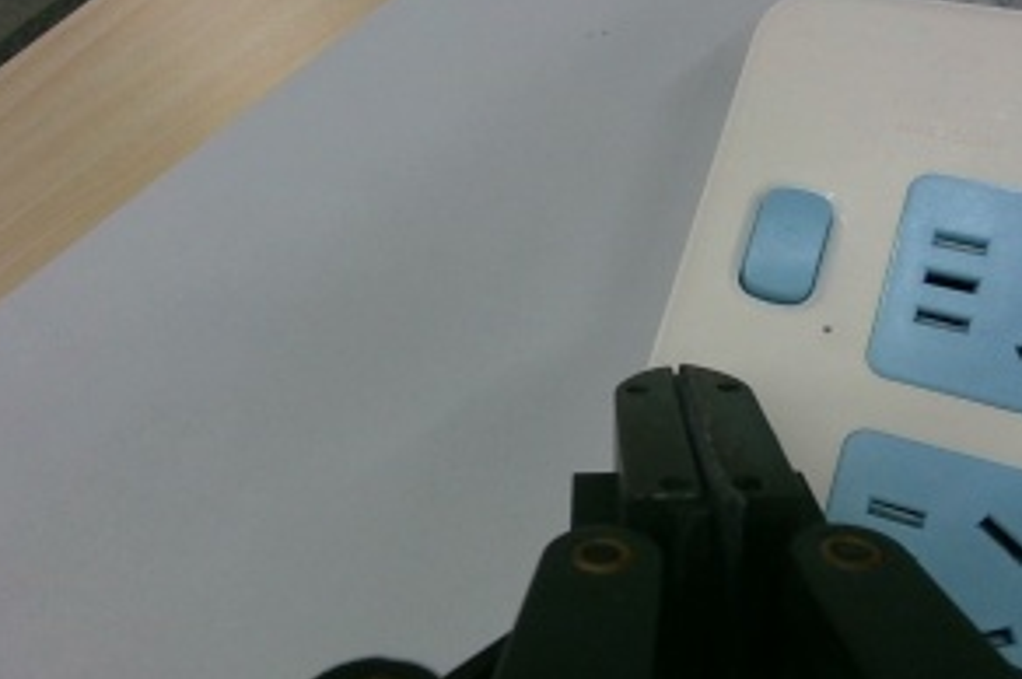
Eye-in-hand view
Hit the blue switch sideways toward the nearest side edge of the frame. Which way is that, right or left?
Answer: right
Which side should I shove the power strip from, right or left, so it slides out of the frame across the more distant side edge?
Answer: right
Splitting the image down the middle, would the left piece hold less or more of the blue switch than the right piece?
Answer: less
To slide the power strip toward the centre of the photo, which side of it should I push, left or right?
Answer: right
